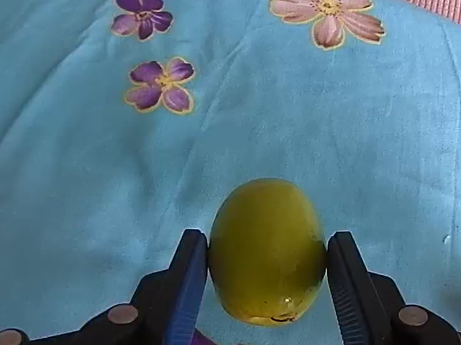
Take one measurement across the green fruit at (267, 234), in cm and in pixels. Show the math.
Actual size ≈ 4.7 cm
Edge pixels: (267, 178), (267, 325)
Apparent size = 325 - 178 = 147 px
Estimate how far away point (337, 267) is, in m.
0.101
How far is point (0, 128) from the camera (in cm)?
18.3
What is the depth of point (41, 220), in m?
0.165
